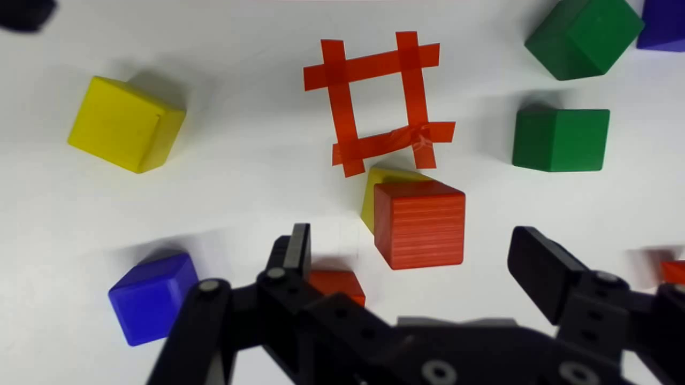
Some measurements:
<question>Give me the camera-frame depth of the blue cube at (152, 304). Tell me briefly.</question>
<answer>About 267 millimeters.</answer>
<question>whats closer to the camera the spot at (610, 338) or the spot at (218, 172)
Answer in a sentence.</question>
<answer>The spot at (610, 338) sits closer.</answer>
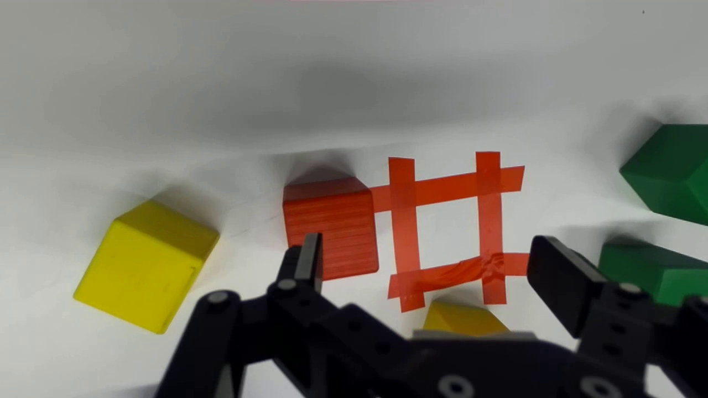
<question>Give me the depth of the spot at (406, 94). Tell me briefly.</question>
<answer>About 251 millimeters.</answer>
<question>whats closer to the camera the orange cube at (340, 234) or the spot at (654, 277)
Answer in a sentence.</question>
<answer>The orange cube at (340, 234) sits closer.</answer>
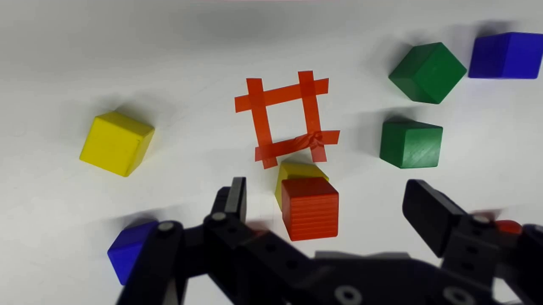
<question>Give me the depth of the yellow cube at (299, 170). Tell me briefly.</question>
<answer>About 350 millimeters.</answer>
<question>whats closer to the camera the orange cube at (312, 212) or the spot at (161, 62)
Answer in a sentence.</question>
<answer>The orange cube at (312, 212) sits closer.</answer>
